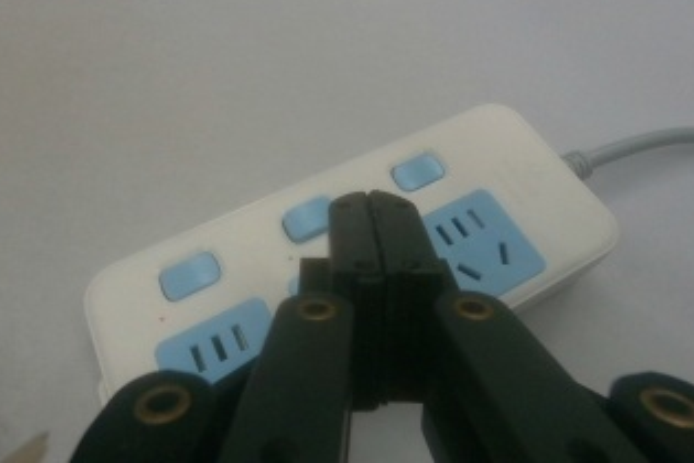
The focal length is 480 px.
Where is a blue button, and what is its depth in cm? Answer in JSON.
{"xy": [190, 274], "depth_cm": 14.8}
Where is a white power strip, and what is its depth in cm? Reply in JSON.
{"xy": [181, 303], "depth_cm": 14.3}
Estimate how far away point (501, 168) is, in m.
0.17
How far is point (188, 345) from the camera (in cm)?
13.7
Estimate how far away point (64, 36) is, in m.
0.24
